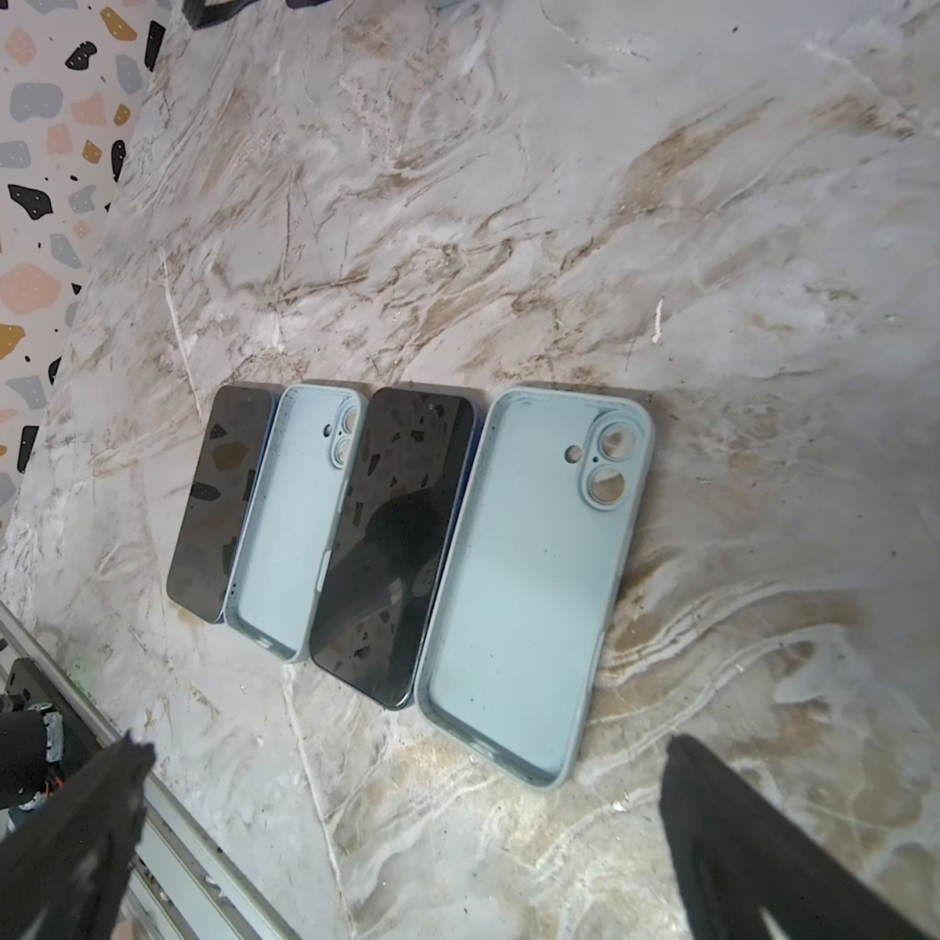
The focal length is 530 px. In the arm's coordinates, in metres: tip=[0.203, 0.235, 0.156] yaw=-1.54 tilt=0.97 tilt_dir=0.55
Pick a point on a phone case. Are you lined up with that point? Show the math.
Phone case: pixel (542, 536)
Spot straight below the gripper: (614, 705)
Offset right in the image: about -0.021 m
Offset up in the image: about 0.063 m
Image right, in the arm's axes = (cos(yaw), sin(yaw)) = (cos(-1.54), sin(-1.54)) = (0.031, -1.000)
Image up, in the arm's axes = (-sin(yaw), cos(yaw)) = (1.000, 0.031)
Move = offset right * image right + offset up * image up = -0.021 * (0.031, -1.000) + 0.063 * (1.000, 0.031) = (0.062, 0.023) m
Goal = tip + move = (0.203, 0.235) + (0.062, 0.023) = (0.265, 0.258) m
Length of the move = sqrt(0.062^2 + 0.023^2) = 0.066 m
Lined up (within 0.02 m)? 0.066 >= 0.02, so no
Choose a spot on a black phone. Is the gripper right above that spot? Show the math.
Black phone: pixel (411, 468)
Spot straight below the gripper: (614, 705)
Offset right in the image: about -0.084 m
Offset up in the image: about 0.104 m
Image right, in the arm's axes = (cos(yaw), sin(yaw)) = (cos(-1.54), sin(-1.54)) = (0.031, -1.000)
Image up, in the arm's axes = (-sin(yaw), cos(yaw)) = (1.000, 0.031)
Move = offset right * image right + offset up * image up = -0.084 * (0.031, -1.000) + 0.104 * (1.000, 0.031) = (0.101, 0.087) m
Goal = tip + move = (0.203, 0.235) + (0.101, 0.087) = (0.304, 0.322) m
Length of the move = sqrt(0.101^2 + 0.087^2) = 0.133 m
Lined up (within 0.02 m)? 0.133 >= 0.02, so no
